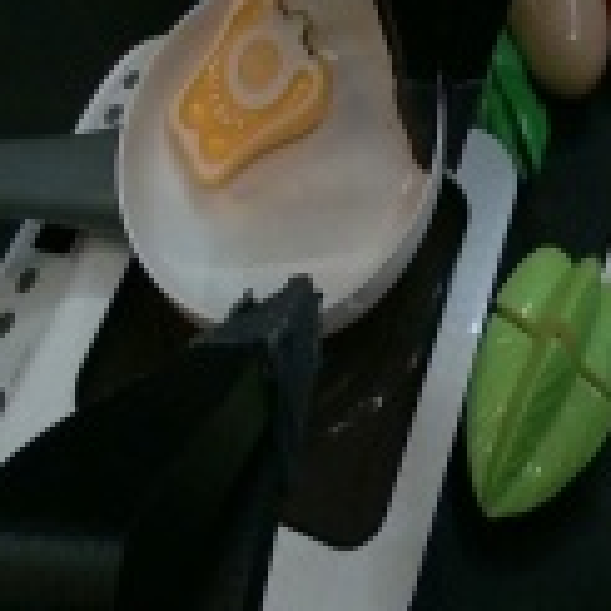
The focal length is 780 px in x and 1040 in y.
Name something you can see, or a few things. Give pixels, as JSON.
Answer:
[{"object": "pan", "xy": [270, 141]}]

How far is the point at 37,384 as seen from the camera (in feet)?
0.953

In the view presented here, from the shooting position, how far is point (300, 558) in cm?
25.0

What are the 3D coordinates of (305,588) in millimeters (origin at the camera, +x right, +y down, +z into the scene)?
(1, 64, 246)

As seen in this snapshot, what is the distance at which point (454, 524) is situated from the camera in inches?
10.78

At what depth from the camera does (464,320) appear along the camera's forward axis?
10.77 inches

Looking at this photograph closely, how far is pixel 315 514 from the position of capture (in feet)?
0.835

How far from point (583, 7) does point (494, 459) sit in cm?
15.8

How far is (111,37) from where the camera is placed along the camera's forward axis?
384 mm

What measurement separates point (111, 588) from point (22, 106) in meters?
0.327

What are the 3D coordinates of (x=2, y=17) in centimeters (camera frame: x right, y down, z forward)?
(-14.6, -10.6, 39.6)

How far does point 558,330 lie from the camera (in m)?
0.251

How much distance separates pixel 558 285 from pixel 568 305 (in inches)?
0.45

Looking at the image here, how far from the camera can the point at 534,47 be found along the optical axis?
0.321 metres
